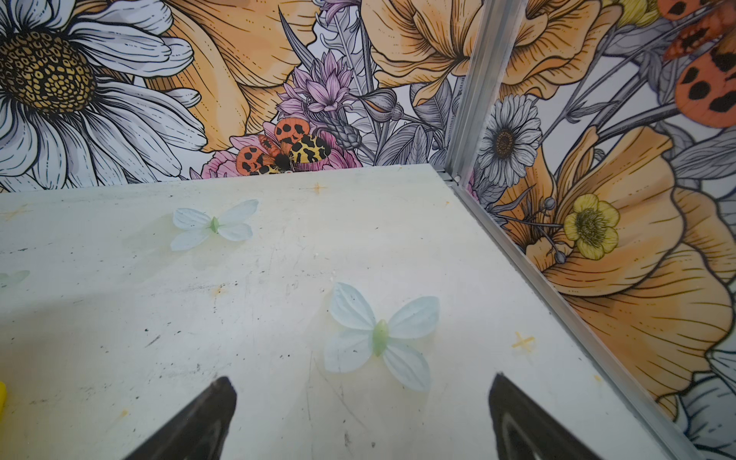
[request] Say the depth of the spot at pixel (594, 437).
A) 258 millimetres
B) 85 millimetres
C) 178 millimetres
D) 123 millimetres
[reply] C
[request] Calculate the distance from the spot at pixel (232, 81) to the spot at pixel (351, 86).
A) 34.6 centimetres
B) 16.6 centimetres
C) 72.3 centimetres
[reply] B
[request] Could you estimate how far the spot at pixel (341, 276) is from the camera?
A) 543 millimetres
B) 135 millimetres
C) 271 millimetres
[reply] C
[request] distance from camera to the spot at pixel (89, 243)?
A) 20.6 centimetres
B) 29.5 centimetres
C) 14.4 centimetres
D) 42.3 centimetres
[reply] B
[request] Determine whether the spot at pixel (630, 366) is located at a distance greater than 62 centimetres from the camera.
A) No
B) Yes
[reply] A
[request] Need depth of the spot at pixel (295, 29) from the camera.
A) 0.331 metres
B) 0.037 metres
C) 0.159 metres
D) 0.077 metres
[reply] A
